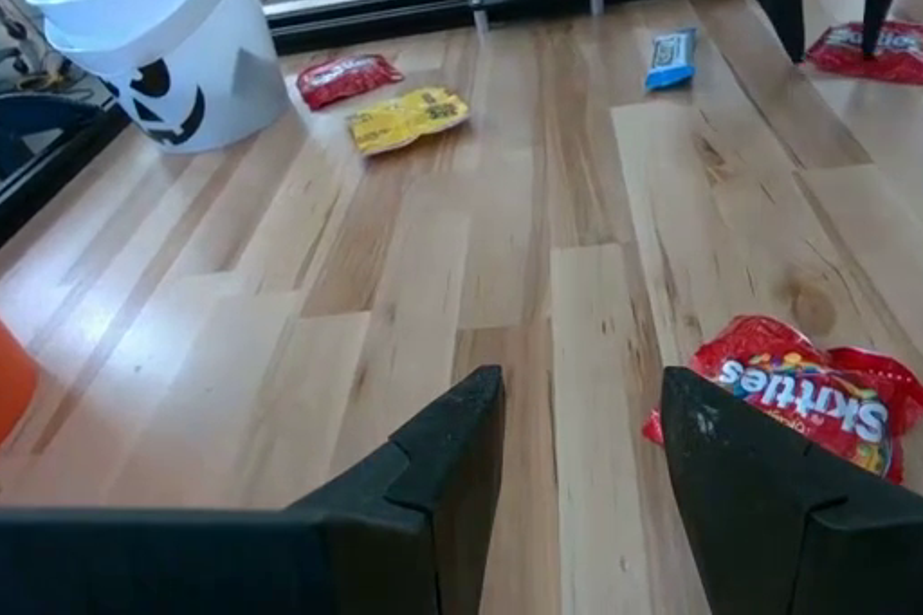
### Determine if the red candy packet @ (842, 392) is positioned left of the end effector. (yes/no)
no

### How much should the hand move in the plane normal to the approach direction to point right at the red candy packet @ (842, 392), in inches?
right 3.7in, down 1.7in

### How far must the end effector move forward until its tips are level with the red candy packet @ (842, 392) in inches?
3.1in

